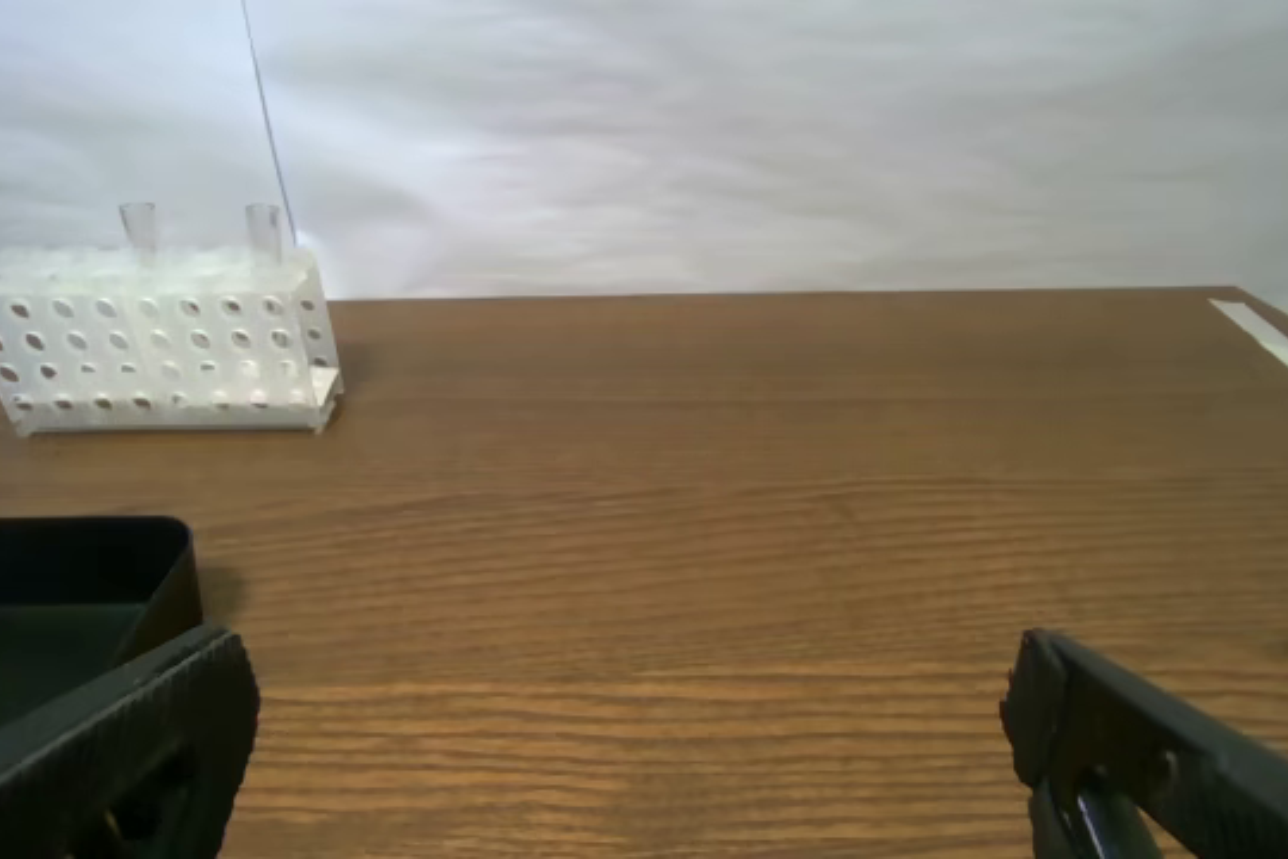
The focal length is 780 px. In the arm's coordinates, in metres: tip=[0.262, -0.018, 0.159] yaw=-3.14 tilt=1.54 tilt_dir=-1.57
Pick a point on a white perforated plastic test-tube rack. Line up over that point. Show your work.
White perforated plastic test-tube rack: pixel (172, 337)
Where the gripper would land: below the picture
Offset right in the picture ≈ -0.258 m
Offset up in the picture ≈ 0.323 m
Picture right, in the arm's axes = (cos(yaw), sin(yaw)) = (cos(-3.14), sin(-3.14)) = (-1.000, -0.002)
Picture up, in the arm's axes = (-sin(yaw), cos(yaw)) = (0.002, -1.000)
Move = offset right * picture right + offset up * picture up = -0.258 * (-1.000, -0.002) + 0.323 * (0.002, -1.000) = (0.259, -0.322) m
Target = tip + move = (0.262, -0.018) + (0.259, -0.322) = (0.521, -0.340) m
Length of the move = sqrt(0.259^2 + (-0.322)^2) = 0.413 m
Lined up to begin with (within 0.02 m)? 0.413 >= 0.02, so no
